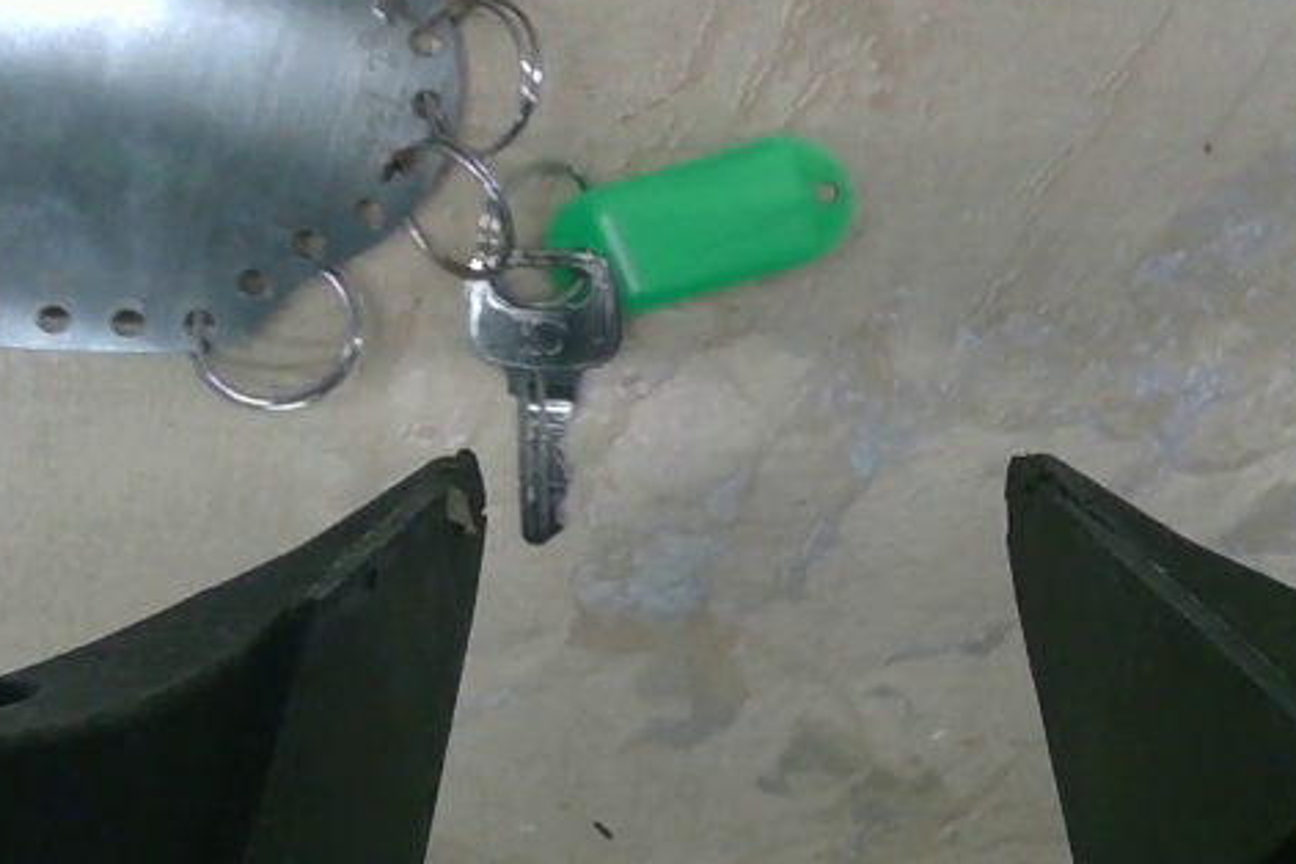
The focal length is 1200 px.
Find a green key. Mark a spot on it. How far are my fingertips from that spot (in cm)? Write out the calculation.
Where the fingertips would meet: pixel (747, 475), depth ~ 14.8 cm
Green key: pixel (727, 218), depth ~ 18.1 cm
Forward = object depth - fingertip depth = 18.1 - 14.8 = 3.3 cm
Right of the fingertips ~ -0.3 cm
Down from the fingertips ~ -3.3 cm
Straight-line distance = sqrt(forward**2 + right**2 + down**2) = sqrt(3.3**2 + (-0.3)**2 + (-3.3)**2) = 4.7 cm
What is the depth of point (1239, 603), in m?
0.09
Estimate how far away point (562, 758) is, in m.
0.22
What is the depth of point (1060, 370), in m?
0.22
